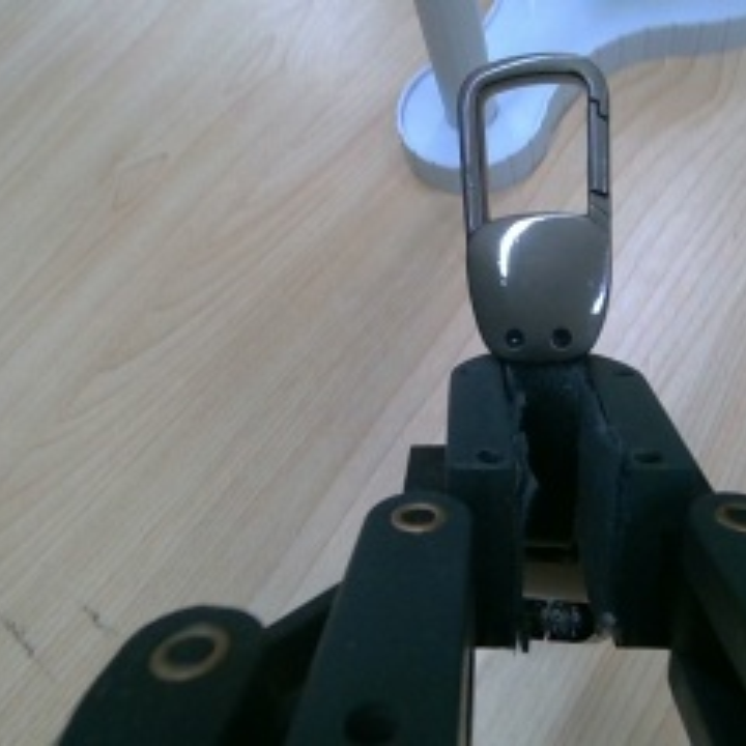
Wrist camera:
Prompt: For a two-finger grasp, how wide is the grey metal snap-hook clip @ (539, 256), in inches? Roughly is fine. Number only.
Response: 1

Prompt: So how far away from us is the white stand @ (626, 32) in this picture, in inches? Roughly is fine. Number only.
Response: 10

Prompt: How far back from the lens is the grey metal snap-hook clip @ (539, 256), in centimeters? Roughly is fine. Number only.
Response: 11

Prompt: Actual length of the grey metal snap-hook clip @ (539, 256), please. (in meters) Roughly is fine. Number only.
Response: 0.05

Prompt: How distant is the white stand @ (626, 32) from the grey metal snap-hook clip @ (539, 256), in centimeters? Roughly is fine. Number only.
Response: 19

